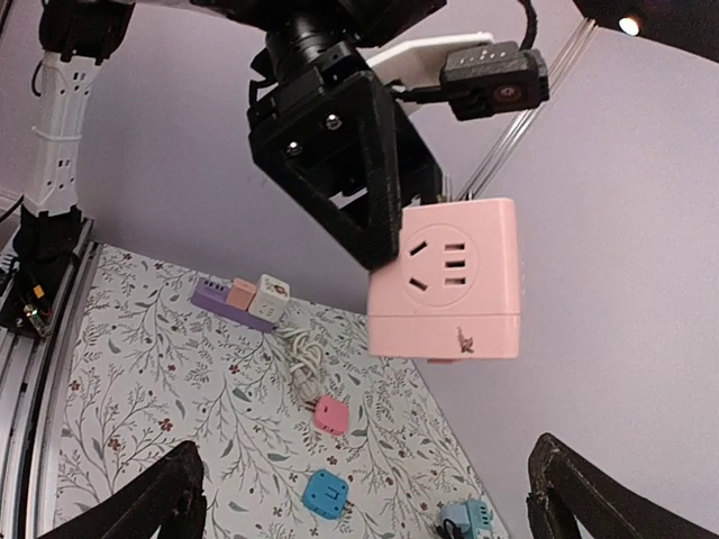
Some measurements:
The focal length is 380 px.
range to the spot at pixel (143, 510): 62 mm
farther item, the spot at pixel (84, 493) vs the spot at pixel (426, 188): the spot at pixel (84, 493)
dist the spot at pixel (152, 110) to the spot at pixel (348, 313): 619 mm
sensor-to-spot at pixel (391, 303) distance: 143 mm
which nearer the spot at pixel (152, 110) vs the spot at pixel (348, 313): the spot at pixel (152, 110)
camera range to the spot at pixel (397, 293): 143 mm
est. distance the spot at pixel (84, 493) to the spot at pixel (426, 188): 438 mm
